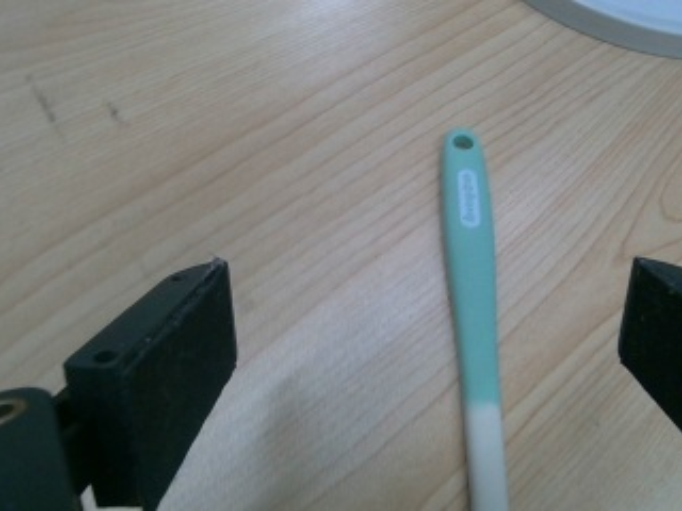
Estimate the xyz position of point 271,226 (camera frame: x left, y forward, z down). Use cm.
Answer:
(2.5, 17.0, -1.0)

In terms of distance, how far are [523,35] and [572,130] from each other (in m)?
0.060

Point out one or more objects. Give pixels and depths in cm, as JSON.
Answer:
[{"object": "spatula", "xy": [474, 277], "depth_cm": 15.2}]

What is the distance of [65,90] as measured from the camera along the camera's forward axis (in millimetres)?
200

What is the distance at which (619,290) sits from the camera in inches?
6.11

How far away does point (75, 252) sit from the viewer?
0.550ft

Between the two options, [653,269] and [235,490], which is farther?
[235,490]

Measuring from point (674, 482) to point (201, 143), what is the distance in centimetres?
19.9

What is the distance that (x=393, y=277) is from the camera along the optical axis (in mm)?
160

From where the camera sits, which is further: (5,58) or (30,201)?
(5,58)

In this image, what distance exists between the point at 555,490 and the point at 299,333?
0.090m

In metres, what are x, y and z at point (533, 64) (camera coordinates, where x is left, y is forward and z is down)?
(-0.089, 0.205, -0.088)

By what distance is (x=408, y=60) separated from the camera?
0.206 metres

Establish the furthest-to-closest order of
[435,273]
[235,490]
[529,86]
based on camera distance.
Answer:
[529,86] > [435,273] > [235,490]

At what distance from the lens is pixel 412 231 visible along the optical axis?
6.62 inches

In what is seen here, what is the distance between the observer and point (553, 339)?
14.9 cm

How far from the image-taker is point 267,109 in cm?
19.5

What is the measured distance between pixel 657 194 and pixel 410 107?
0.346ft
